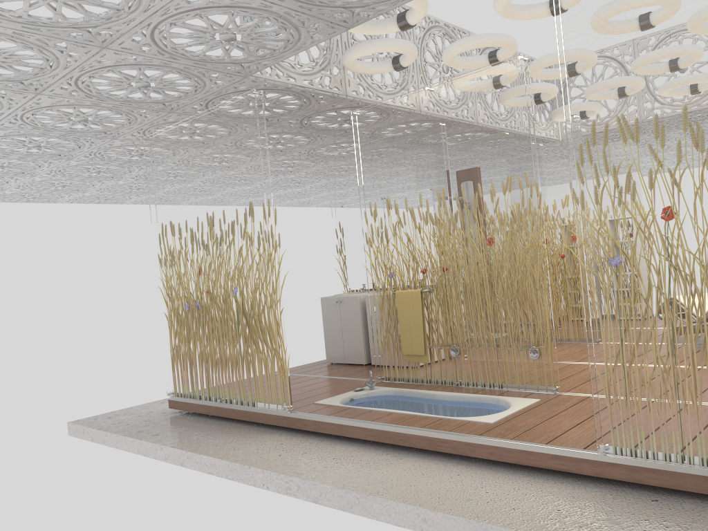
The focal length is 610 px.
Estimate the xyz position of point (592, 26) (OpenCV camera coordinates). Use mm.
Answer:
(1201, -1201, 3084)

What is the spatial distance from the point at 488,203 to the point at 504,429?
1.89m

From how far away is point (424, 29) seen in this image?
718 centimetres

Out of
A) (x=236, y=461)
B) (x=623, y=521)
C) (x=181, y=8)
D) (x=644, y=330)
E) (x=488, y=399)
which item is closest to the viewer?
(x=623, y=521)

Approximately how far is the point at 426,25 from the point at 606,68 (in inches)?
180

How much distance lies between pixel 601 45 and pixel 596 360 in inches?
62.7

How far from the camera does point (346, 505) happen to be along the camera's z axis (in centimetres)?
352

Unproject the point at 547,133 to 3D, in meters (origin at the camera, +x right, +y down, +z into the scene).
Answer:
(2.27, -1.55, 7.18)

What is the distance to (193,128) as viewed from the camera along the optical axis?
218 inches

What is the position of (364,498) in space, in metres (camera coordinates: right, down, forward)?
(0.06, 1.30, 3.42)

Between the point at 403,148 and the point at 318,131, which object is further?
the point at 318,131

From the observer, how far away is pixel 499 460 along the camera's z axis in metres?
3.62

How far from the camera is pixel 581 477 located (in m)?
3.36

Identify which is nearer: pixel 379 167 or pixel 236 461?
pixel 236 461

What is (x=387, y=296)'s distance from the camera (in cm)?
573

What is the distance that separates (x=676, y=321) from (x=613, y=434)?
67cm

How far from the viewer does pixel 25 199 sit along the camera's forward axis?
10307 mm

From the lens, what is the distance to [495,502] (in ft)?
10.3

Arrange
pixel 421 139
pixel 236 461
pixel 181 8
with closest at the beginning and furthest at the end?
pixel 181 8 → pixel 236 461 → pixel 421 139

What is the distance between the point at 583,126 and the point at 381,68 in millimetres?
3245

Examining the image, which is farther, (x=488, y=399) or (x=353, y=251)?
(x=353, y=251)

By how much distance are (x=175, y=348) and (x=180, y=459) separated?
58.1 inches

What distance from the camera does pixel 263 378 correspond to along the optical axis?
16.6 feet
